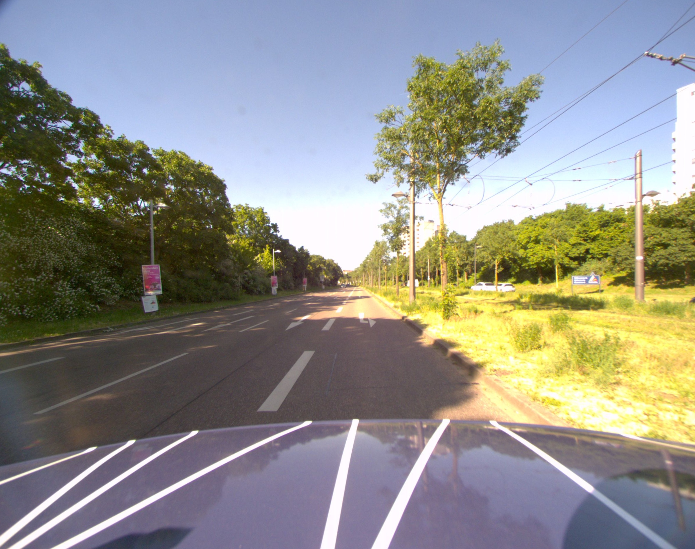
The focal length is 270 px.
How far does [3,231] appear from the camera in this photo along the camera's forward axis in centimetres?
1284

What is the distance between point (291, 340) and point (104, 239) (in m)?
17.0

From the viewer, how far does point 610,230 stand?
33.7 metres

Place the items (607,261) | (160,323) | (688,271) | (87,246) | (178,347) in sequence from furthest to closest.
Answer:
1. (607,261)
2. (688,271)
3. (87,246)
4. (160,323)
5. (178,347)

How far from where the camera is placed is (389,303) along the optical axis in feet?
60.1

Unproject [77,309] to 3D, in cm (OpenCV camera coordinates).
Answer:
(-1222, 160, 1252)

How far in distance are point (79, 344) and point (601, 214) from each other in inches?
2093

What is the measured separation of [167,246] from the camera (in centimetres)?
2084

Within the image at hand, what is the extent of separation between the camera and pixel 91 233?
54.7 feet

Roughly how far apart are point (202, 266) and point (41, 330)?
17718 millimetres

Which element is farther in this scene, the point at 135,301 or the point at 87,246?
the point at 135,301

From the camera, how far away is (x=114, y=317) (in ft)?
45.3

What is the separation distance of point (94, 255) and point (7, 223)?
4.01 metres

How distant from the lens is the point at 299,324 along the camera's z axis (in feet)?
37.9

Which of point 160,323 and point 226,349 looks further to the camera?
point 160,323

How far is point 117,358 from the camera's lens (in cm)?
687

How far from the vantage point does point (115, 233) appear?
17320 millimetres

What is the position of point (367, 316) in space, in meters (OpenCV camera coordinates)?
(1.05, 2.15, 13.57)

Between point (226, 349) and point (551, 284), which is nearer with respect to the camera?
point (226, 349)

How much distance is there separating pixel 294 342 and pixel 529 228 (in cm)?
4371

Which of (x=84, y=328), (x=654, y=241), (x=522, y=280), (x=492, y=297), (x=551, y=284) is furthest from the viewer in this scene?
(x=522, y=280)

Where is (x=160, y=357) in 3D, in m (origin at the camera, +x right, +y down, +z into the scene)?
(-4.72, 2.09, 6.84)

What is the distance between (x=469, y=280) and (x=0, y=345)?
6682 cm
